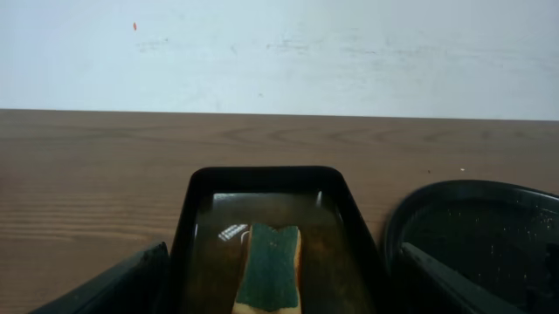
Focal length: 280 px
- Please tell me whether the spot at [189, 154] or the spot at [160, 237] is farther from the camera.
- the spot at [189, 154]
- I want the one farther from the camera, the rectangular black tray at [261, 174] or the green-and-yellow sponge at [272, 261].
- the rectangular black tray
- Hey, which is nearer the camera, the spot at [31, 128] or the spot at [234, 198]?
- the spot at [234, 198]
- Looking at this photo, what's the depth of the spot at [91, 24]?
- 486 millimetres
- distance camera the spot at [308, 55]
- 538 millimetres
